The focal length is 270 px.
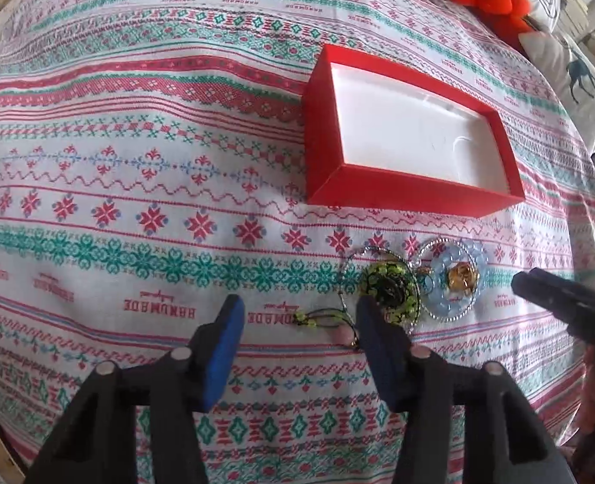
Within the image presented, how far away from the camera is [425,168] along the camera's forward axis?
0.16 m

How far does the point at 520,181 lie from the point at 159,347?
0.940 feet

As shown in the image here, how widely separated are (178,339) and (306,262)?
0.08 m

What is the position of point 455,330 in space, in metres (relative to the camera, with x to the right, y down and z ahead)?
(0.121, 0.069, 0.172)

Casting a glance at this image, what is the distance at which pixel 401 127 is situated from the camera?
161 mm

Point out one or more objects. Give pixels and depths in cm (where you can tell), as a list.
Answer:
- deer pillow [578, 78]
- red box [401, 187]: 14.1 cm
- pale blue beaded bracelet [455, 280]
- green beaded bracelet [390, 286]

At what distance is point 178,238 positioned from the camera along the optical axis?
0.13 metres

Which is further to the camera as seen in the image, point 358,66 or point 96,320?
point 358,66

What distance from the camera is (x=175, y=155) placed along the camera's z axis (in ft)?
0.45

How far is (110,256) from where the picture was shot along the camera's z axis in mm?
117

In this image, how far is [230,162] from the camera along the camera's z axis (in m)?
0.15

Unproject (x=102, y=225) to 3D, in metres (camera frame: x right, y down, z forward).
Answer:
(-0.106, -0.008, 0.117)

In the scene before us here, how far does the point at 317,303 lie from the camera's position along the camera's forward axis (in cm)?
15.4

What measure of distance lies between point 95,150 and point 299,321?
16.1cm

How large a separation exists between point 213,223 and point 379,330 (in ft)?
0.34

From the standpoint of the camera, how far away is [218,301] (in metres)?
0.14

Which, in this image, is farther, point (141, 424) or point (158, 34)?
point (158, 34)

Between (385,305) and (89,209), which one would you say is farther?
(385,305)
